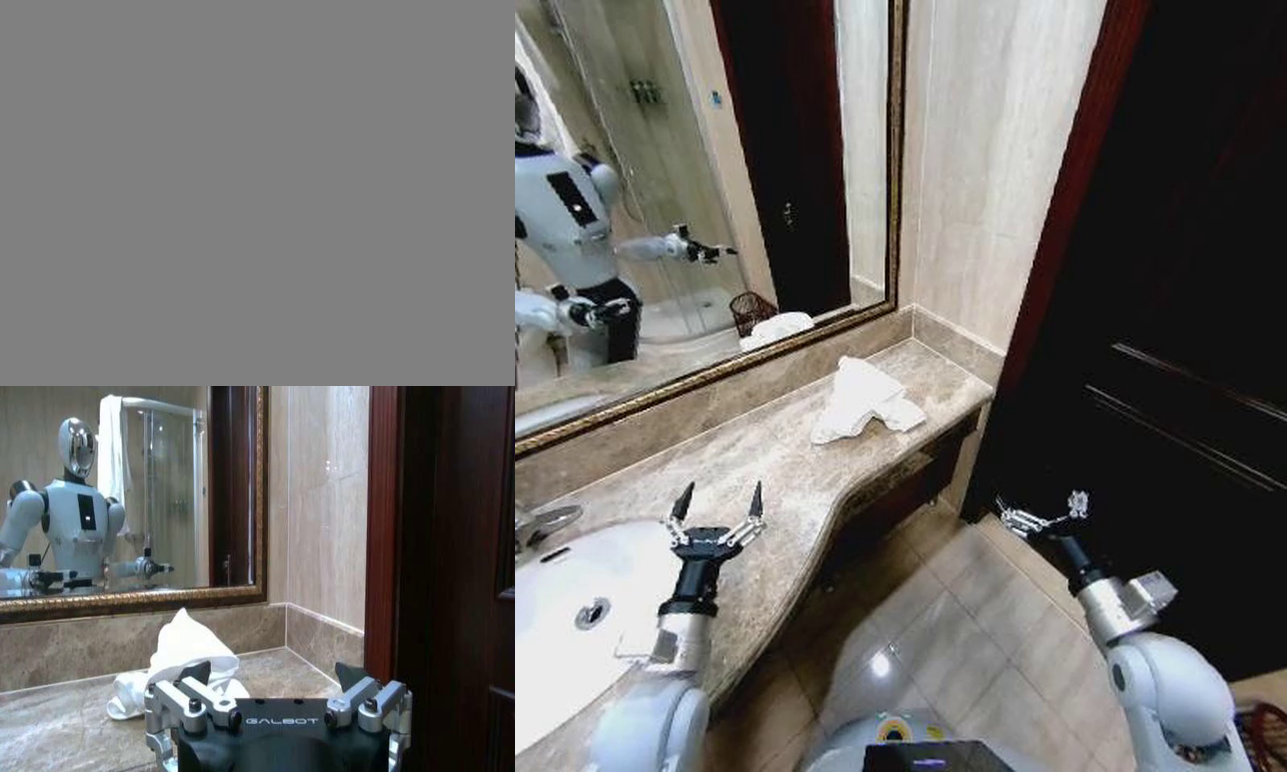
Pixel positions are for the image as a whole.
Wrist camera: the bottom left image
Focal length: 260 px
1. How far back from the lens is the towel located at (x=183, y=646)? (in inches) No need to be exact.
22 inches
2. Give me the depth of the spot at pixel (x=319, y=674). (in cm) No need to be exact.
71 centimeters
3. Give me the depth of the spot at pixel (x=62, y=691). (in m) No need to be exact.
0.62 meters
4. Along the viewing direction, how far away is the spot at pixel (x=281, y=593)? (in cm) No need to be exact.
90 centimeters
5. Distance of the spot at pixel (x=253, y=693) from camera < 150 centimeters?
yes
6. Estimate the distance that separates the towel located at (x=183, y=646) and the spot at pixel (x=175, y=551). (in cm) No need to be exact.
214 centimeters
